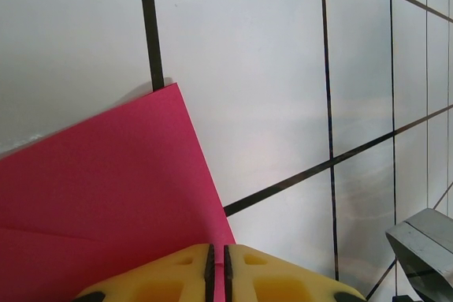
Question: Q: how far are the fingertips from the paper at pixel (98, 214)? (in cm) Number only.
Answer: 4.0

